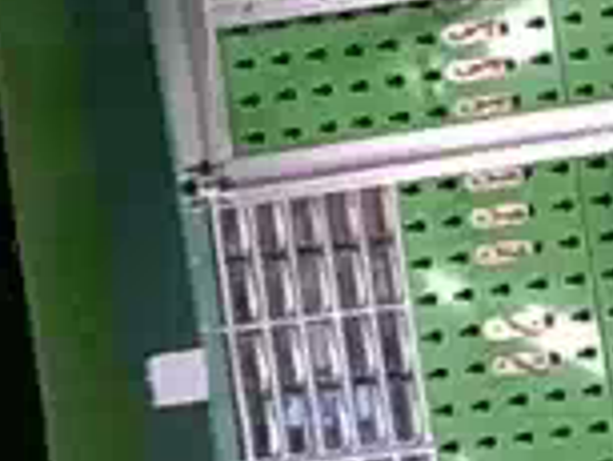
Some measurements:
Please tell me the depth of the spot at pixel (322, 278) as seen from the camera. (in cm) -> 105.2cm.
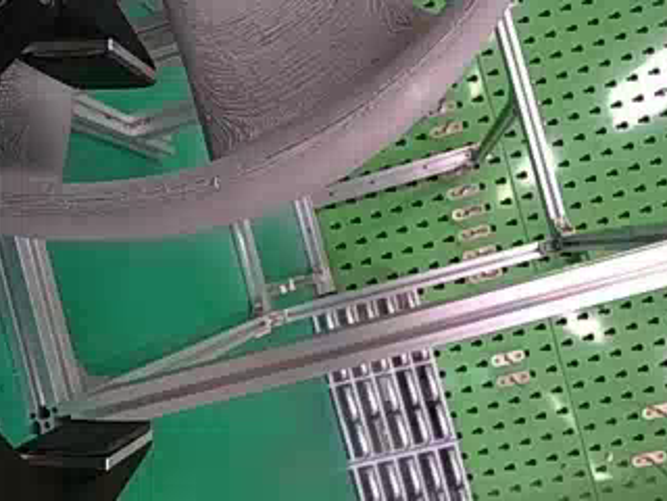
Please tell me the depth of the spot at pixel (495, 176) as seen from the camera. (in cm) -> 102.0cm.
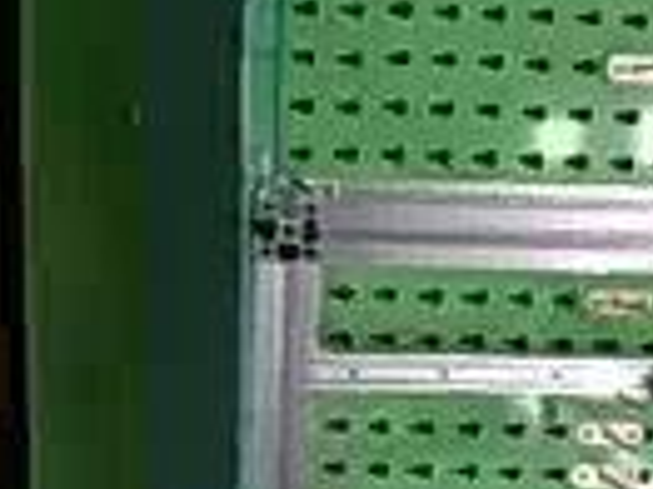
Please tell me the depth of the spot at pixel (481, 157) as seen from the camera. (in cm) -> 118.3cm.
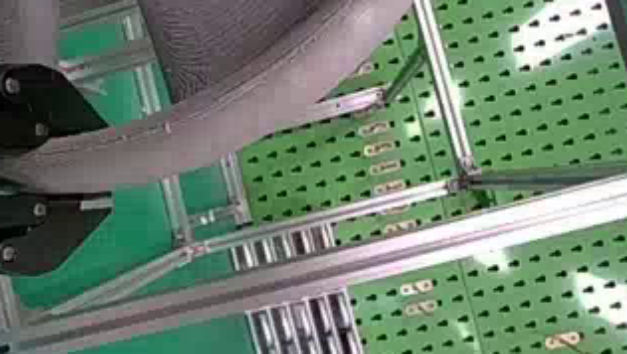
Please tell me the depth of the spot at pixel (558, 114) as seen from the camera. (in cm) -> 107.3cm.
